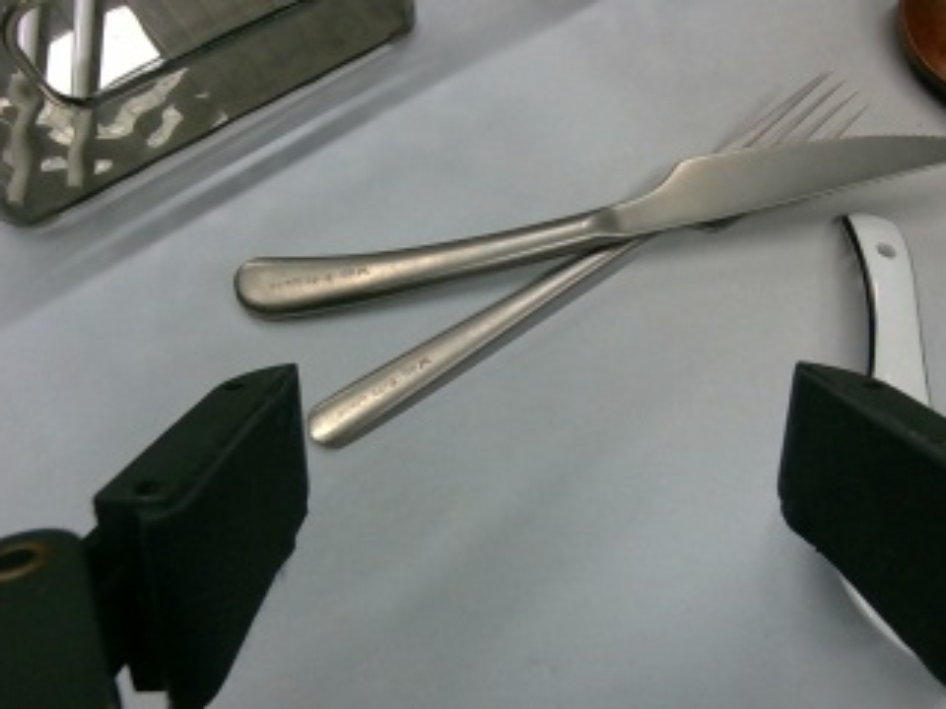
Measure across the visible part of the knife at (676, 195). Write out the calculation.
Physical span ≈ 21.7 cm
Endpoints: (238, 297), (935, 136)
Span in pixels = √((935 − 238)² + (297 − 136)²) = 715 px
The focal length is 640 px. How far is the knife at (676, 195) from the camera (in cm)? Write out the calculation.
Depth = focal length × physical span / span in pixels = 640 × 21.7 / 715 = 19.4 cm
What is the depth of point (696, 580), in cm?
16.7
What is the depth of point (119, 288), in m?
0.190
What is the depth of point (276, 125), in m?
0.213
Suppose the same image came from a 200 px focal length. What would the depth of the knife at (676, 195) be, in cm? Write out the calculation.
Depth = focal length × physical span / span in pixels = 200 × 21.7 / 715 = 6.1 cm
